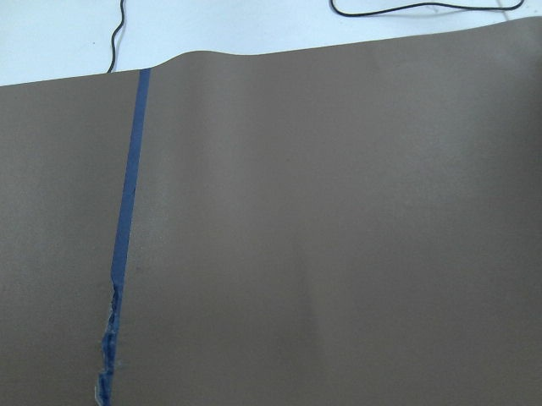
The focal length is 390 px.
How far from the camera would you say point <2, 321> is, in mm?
309 mm from the camera.
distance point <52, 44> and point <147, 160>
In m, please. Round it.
That's roughly 0.39 m.
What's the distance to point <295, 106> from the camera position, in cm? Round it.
I'd say 38 cm.
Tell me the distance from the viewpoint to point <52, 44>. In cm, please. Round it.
The camera is 61 cm from point <52, 44>.
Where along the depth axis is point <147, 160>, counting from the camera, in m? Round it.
Point <147, 160> sits about 0.37 m away.
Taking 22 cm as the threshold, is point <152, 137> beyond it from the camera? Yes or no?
yes
